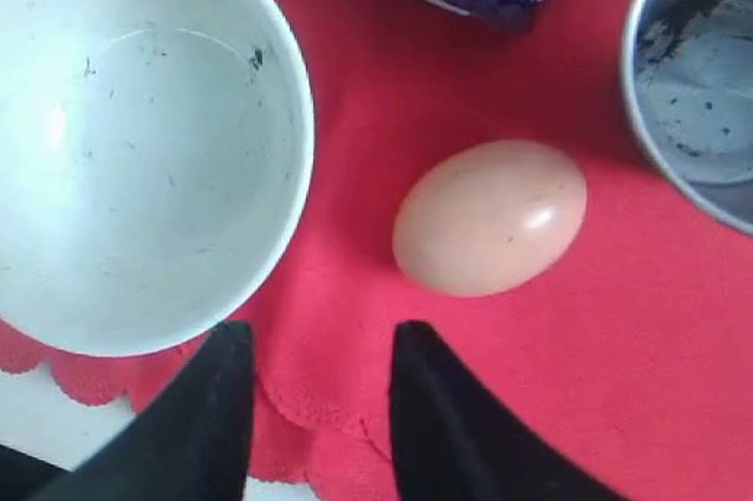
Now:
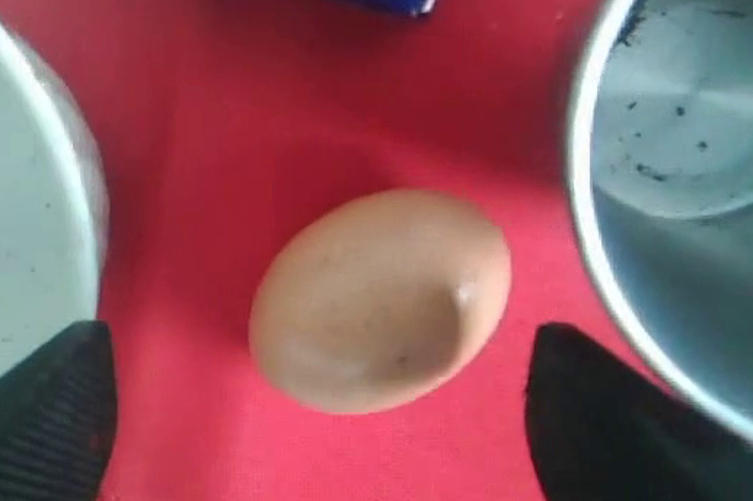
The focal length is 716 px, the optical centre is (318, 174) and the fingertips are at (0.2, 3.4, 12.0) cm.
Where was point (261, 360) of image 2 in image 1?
[400, 257]
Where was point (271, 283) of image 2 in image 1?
[410, 200]
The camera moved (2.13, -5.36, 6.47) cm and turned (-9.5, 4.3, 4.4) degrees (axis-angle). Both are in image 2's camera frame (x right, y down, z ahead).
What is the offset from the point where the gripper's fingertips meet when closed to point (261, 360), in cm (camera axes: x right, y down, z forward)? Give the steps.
Same point in image 1: (400, 257)
Lens distortion: small
Without the rotation = (400, 257) rotated by (9.5, -4.3, -4.4) degrees = (347, 133)
Parallax in y = 133 - 360 = -227 px
Pixels from centre = 133 - 174 = -41 px
Depth = (focal length · move down - pixels from centre · move ahead) / parallax = (716 · (-5.36) - (-41) · 6.47) / (-227) = (-3837.76 - (-265.27)) / (-227) = -3572.49 / (-227) = 15.7 cm
Right of the camera = (x - centre x) · depth / focal length = (261 - 318) · 15.7 / 716 = -1.2 cm
Down from the camera = (y - centre y) · depth / focal length = (360 - 174) · 15.7 / 716 = 4.1 cm
Offset = (right, down, depth) - fingertips = (-1.2, 4.1, 15.7) - (0.2, 3.4, 12.0) = (-1.4, 0.7, 3.7) cm
Between the fingers? no
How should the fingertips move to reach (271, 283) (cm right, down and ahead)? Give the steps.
Same point in image 1: (410, 200)
Lens distortion: small
Without the rotation = (410, 200) rotated by (9.5, -4.3, -4.4) degrees = (353, 76)
Parallax in y = 76 - 283 = -207 px
Pixels from centre = 76 - 174 = -98 px
Depth = (focal length · move down - pixels from centre · move ahead) / parallax = (716 · (-5.36) - (-98) · 6.47) / (-207) = (-3837.76 - (-634.06)) / (-207) = -3203.7 / (-207) = 15.5 cm
Right of the camera = (x - centre x) · depth / focal length = (271 - 318) · 15.5 / 716 = -1.0 cm
Down from the camera = (y - centre y) · depth / focal length = (283 - 174) · 15.5 / 716 = 2.4 cm
Offset = (right, down, depth) - fingertips = (-1.0, 2.4, 15.5) - (0.2, 3.4, 12.0) = (-1.2, -1.0, 3.5) cm
Between the fingers? no
